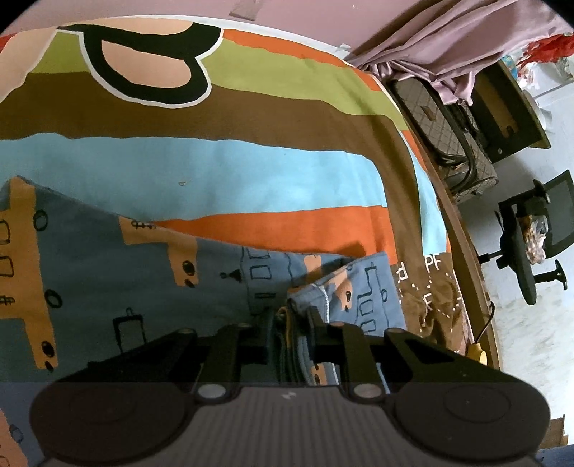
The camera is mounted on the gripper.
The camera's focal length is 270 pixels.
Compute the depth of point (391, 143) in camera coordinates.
320 millimetres
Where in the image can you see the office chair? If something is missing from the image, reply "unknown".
(519, 254)
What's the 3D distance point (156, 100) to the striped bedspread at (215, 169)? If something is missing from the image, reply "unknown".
75 millimetres
